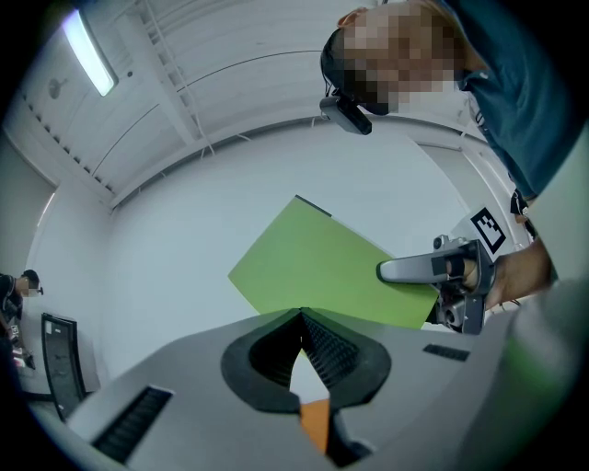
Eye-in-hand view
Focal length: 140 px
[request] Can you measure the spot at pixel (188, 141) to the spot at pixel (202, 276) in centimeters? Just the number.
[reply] 121.5
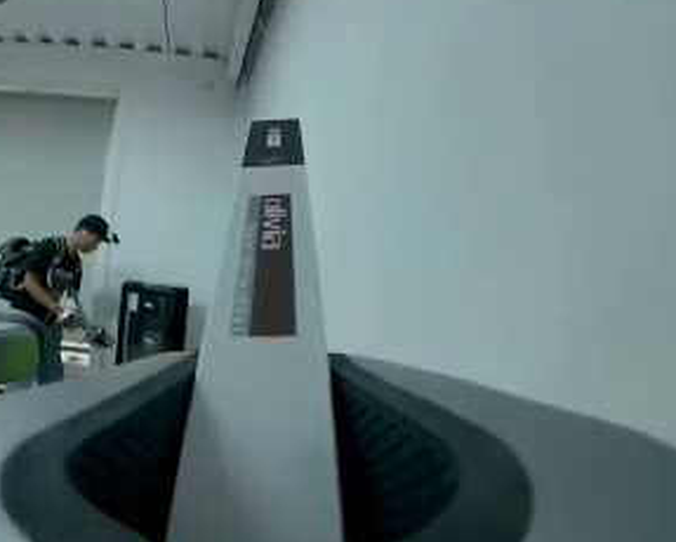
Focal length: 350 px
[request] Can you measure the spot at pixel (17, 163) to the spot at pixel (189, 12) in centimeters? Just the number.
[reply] 182.8
